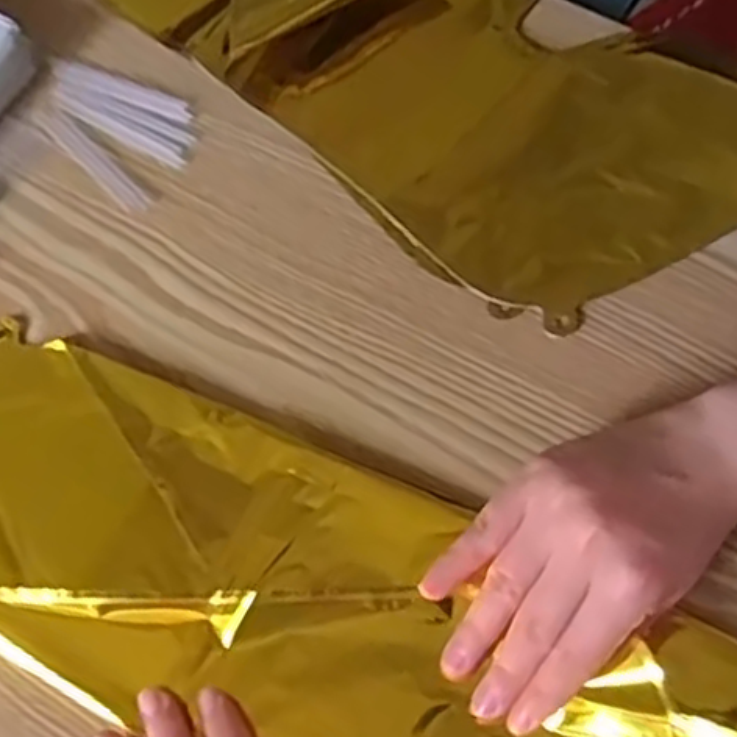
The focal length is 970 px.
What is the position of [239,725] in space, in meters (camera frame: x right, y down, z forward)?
(-0.048, 0.135, 0.360)

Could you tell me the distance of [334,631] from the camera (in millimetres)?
383

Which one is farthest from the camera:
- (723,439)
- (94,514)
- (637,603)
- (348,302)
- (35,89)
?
(35,89)

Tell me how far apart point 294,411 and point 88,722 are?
15.0cm

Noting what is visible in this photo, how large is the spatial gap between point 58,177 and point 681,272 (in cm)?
30.8

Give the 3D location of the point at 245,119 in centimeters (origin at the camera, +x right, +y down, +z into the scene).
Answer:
(-6.1, -12.5, 50.7)

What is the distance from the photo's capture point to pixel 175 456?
41.9 cm

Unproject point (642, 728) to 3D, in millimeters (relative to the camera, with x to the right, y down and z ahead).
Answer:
(101, 132, 341)

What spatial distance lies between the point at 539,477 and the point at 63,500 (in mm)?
201

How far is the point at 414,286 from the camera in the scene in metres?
0.455

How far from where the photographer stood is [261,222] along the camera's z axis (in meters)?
0.478

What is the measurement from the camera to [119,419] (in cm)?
42.9

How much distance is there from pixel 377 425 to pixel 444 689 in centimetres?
11.7

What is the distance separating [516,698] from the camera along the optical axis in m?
0.353

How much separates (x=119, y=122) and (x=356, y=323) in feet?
0.556

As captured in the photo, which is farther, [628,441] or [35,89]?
[35,89]

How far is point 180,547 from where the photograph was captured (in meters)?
0.402

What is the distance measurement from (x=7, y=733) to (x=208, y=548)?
103 mm

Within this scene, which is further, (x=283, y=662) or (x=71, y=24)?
(x=71, y=24)

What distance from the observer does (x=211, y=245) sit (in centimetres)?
47.4

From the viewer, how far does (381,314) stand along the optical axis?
45.0 cm

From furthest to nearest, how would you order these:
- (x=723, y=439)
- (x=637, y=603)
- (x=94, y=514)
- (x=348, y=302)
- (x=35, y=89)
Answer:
(x=35, y=89)
(x=348, y=302)
(x=94, y=514)
(x=723, y=439)
(x=637, y=603)
